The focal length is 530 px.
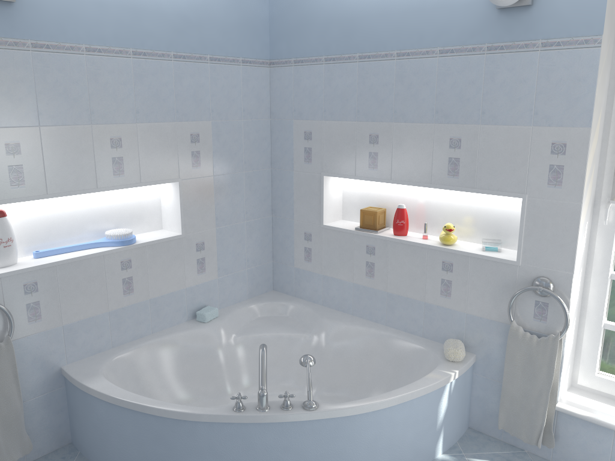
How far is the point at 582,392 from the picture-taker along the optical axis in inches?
107

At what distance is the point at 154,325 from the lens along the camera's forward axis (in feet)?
10.3

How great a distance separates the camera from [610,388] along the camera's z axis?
8.64 feet

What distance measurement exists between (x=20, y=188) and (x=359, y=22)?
77.6 inches

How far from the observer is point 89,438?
105 inches

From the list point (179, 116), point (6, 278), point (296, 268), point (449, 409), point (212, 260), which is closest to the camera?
point (6, 278)

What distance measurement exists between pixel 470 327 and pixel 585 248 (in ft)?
2.31

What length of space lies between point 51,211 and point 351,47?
1874 millimetres

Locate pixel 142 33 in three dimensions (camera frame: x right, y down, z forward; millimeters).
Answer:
(-870, -1038, 2801)

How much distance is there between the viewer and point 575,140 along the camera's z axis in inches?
93.4

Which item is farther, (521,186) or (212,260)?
(212,260)

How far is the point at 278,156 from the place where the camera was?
360 centimetres

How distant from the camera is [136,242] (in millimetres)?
3004

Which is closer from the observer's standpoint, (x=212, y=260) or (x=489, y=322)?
(x=489, y=322)

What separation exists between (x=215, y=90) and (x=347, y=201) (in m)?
1.09

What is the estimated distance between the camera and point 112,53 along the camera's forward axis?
8.85ft

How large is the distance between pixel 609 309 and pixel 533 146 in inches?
34.9

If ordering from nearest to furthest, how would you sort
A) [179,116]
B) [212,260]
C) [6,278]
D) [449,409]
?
[6,278] < [449,409] < [179,116] < [212,260]

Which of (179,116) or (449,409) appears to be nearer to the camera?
(449,409)

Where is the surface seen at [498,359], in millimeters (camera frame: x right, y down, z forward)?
(1003, 677, 2801)

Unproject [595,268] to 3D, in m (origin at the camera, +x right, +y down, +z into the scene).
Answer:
(1.40, 0.18, 2.58)

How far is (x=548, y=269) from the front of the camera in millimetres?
2551

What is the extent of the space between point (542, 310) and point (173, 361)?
2.03 meters
